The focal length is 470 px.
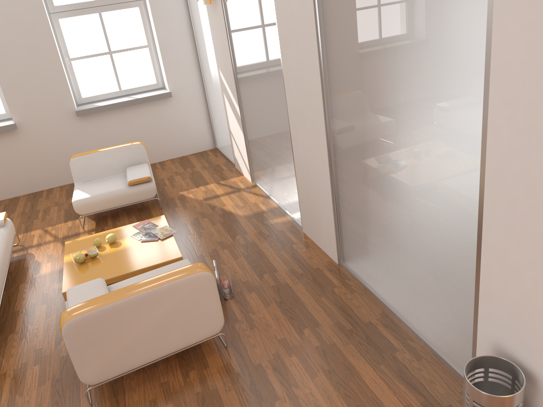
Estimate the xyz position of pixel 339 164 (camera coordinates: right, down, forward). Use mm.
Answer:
(490, -281, 3440)

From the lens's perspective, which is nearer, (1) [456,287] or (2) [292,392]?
(1) [456,287]

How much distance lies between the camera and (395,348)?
9.72 ft

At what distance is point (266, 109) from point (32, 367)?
2948 mm

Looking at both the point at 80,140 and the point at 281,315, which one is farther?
the point at 80,140

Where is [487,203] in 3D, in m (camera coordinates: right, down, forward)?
(0.95, 0.00, 2.08)

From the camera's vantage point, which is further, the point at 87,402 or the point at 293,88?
the point at 293,88

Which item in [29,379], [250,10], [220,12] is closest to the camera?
[29,379]

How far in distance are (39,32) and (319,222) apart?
459cm

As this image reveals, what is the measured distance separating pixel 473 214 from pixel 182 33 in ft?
18.3

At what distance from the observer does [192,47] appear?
6817 millimetres

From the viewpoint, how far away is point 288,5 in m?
3.47

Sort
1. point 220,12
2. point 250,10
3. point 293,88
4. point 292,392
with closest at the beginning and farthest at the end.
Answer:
point 292,392, point 293,88, point 250,10, point 220,12

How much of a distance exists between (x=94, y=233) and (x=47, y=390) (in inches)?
91.6

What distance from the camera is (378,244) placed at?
3.20 metres

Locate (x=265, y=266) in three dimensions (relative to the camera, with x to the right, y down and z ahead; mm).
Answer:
(-48, 541, 4050)

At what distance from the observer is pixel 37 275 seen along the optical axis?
14.7ft

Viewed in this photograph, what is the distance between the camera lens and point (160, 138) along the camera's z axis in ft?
23.3

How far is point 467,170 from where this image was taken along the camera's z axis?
218 cm

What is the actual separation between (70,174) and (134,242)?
9.66 ft

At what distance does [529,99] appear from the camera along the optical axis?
173 cm

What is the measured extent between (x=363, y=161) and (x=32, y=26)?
509 cm

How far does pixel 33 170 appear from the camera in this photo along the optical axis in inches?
261
